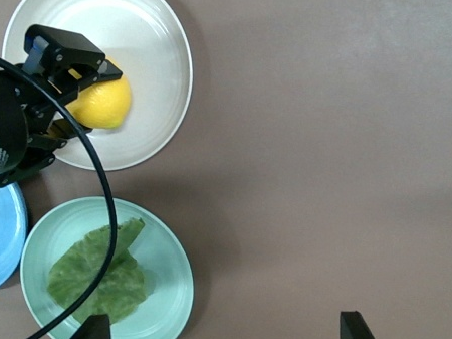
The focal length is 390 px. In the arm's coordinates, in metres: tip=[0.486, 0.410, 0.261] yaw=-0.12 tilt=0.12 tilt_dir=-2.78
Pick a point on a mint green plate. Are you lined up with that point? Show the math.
Mint green plate: pixel (140, 336)
Spot straight below the gripper: (266, 191)
Offset right in the image ≈ -0.148 m
Offset up in the image ≈ -0.173 m
Image right, in the arm's axes = (cos(yaw), sin(yaw)) = (cos(-0.12), sin(-0.12)) = (0.993, -0.120)
Image up, in the arm's axes = (-sin(yaw), cos(yaw)) = (0.120, 0.993)
Move = offset right × image right + offset up × image up = -0.148 × (0.993, -0.120) + (-0.173) × (0.120, 0.993) = (-0.168, -0.154) m
New position = tip + move = (0.486, 0.410) + (-0.168, -0.154) = (0.318, 0.256) m
Length of the move = √((-0.168)² + (-0.154)²) = 0.228 m
Lined up (within 0.02 m)? 0.228 ≥ 0.02, so no
